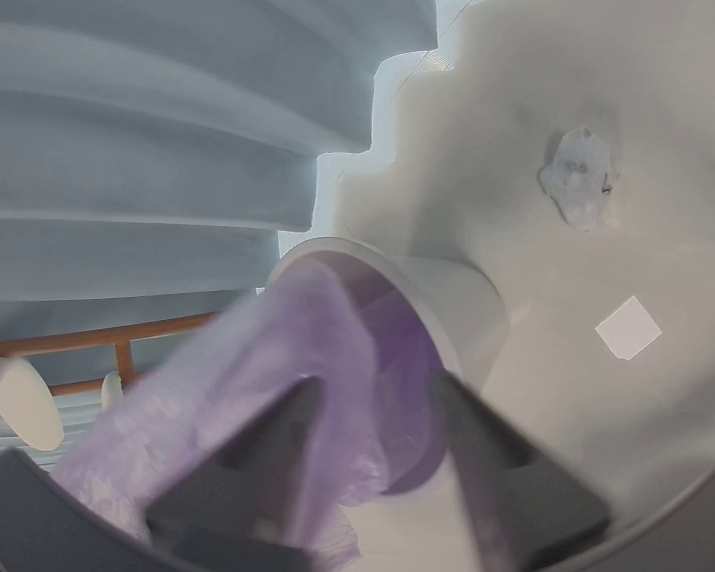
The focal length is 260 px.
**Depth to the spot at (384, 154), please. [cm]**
44.5 cm

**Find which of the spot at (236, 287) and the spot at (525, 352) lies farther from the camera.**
the spot at (236, 287)

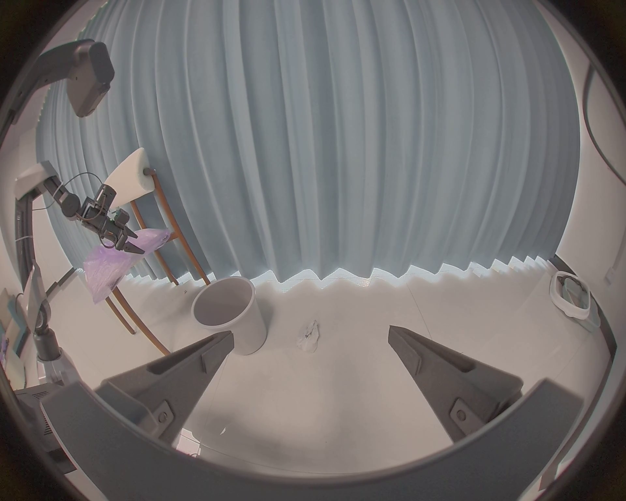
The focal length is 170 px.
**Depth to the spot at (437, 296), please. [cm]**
68.0 cm

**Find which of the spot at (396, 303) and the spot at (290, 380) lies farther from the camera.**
the spot at (396, 303)

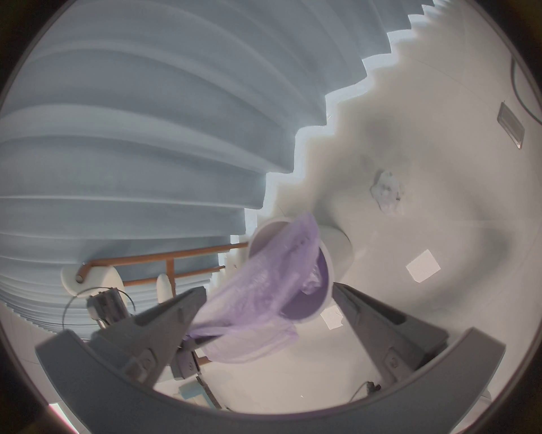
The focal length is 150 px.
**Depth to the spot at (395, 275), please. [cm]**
31.7 cm

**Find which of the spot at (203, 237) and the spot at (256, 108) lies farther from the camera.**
the spot at (203, 237)

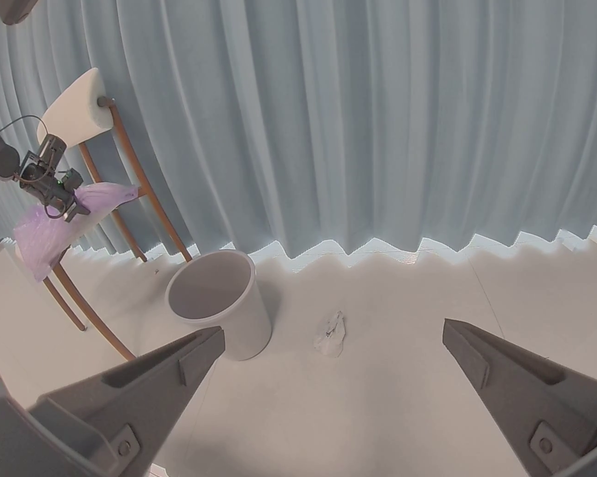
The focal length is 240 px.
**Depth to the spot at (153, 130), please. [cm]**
69.4 cm

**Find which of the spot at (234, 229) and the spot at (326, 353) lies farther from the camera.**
the spot at (234, 229)

